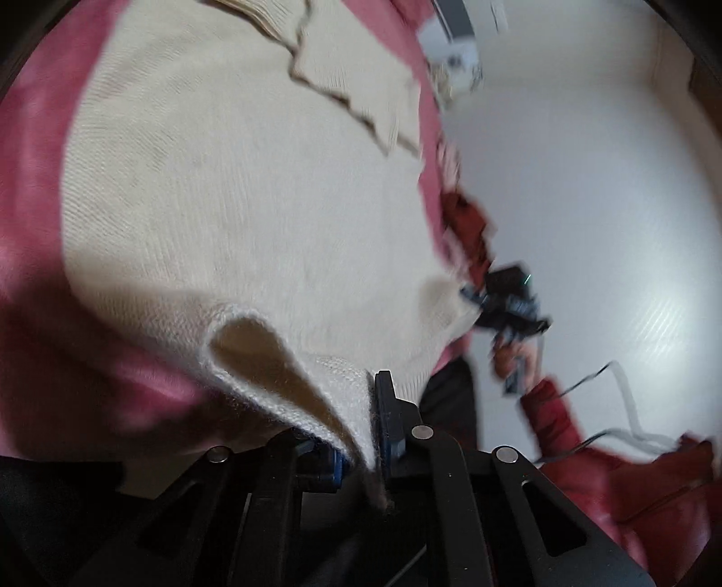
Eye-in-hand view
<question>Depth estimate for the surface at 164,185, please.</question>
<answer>Close to 72 millimetres.</answer>
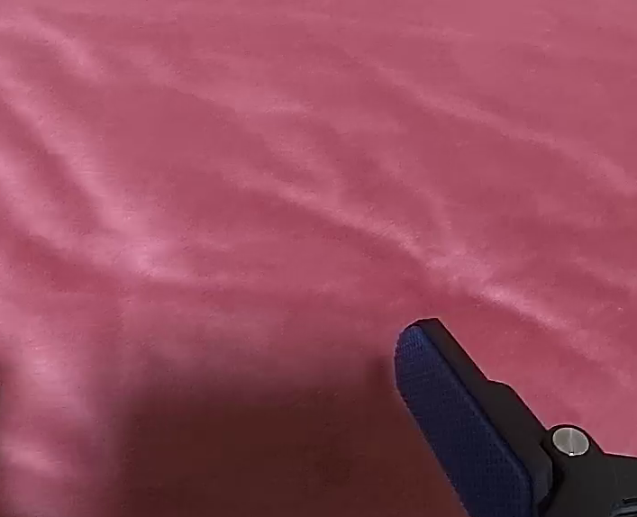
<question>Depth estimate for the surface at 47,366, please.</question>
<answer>Close to 138 millimetres.</answer>
